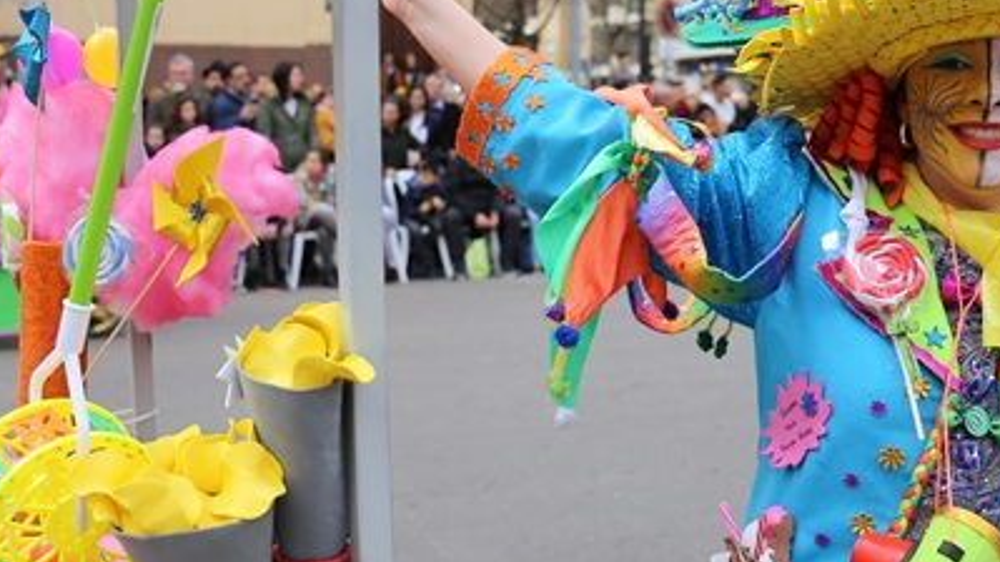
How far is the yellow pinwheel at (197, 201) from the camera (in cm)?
194.5
